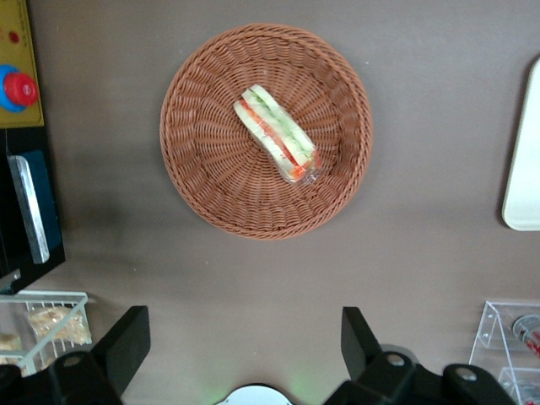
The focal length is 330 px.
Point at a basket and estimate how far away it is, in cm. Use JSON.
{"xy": [195, 160], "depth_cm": 50.6}
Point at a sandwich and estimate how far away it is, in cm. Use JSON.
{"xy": [277, 134], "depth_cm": 40.6}
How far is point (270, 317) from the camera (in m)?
0.613
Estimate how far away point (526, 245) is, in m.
0.539
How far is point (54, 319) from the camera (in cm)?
59.2
